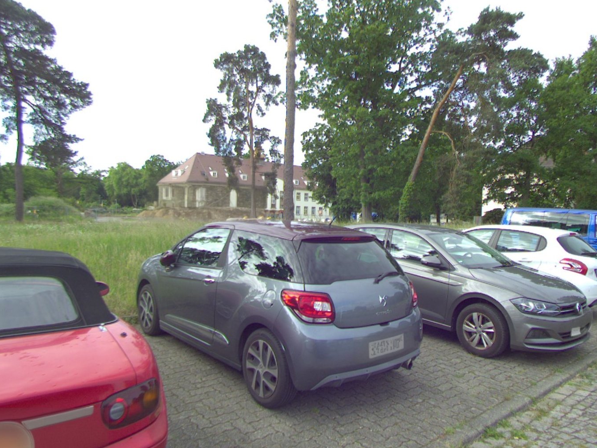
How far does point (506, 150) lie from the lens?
4566cm

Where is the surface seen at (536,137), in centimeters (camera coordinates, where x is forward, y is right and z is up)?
(4760, 2595, 910)

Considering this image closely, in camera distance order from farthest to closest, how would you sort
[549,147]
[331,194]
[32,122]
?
1. [331,194]
2. [549,147]
3. [32,122]

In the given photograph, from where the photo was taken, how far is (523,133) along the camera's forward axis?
53999mm

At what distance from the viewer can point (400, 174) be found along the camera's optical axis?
142 ft

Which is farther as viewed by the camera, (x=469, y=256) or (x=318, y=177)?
(x=318, y=177)

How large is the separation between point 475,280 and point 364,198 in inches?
1495

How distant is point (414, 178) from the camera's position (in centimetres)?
4104

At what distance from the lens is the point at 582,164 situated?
4648cm

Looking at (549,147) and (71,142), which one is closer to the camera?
(71,142)

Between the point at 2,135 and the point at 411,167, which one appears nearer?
the point at 2,135

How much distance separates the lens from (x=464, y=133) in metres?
40.8

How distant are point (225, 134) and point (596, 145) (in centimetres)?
4526

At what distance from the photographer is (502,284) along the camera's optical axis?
5.00 meters

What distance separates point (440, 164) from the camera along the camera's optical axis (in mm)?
40448

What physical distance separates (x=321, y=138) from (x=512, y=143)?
31.3 metres

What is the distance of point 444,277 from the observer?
5.51 m

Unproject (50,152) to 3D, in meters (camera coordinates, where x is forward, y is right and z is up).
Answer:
(42.53, -23.81, 6.61)

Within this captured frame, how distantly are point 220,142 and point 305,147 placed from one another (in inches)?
761

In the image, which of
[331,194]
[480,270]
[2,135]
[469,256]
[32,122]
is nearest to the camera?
[480,270]

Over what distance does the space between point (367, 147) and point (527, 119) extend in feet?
71.4

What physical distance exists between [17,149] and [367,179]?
32.3 metres

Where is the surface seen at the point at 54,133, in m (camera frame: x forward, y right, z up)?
(41.15, -22.64, 8.10)
